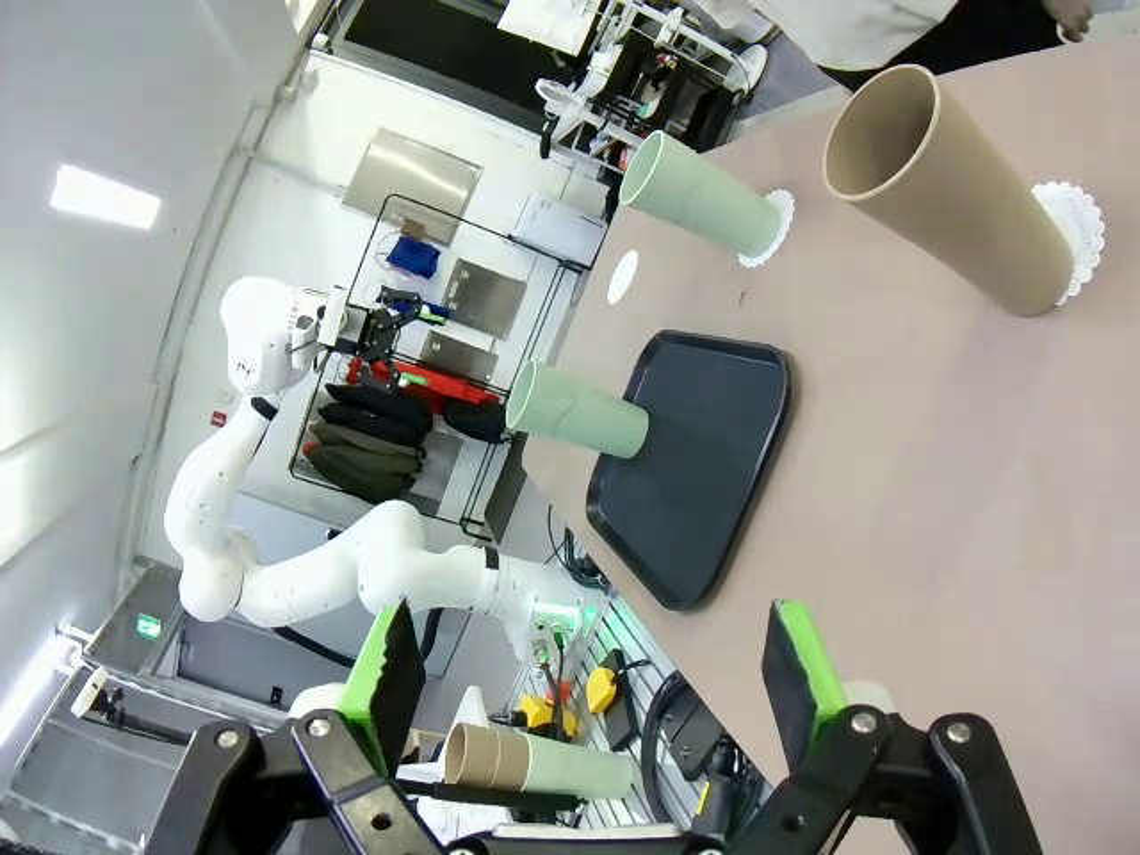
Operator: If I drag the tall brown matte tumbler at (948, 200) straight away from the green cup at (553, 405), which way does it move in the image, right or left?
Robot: Right
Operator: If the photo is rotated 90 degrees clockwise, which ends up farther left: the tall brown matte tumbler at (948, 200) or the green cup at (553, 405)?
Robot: The green cup
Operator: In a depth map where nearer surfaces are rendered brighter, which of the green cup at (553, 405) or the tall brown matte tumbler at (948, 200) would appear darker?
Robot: The green cup
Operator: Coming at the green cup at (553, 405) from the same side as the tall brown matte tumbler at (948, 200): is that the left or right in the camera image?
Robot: Right
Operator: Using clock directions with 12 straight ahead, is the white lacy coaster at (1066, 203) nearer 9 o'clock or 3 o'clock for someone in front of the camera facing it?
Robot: 9 o'clock
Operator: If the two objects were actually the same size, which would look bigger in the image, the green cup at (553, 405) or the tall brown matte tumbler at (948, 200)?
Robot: The tall brown matte tumbler
